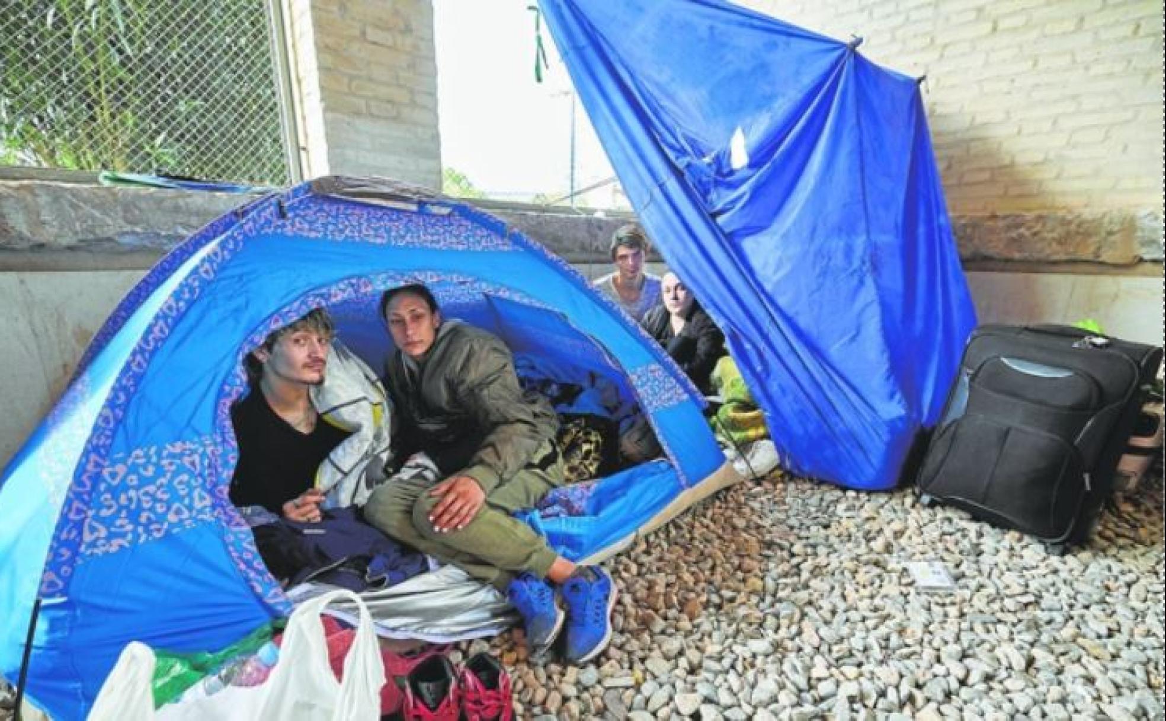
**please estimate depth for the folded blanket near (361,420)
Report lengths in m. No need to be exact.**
1.8

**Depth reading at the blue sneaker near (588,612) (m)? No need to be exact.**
1.6

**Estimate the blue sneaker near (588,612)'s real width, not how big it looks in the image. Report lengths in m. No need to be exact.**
0.1

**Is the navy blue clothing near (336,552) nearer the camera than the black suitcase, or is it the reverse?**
navy blue clothing

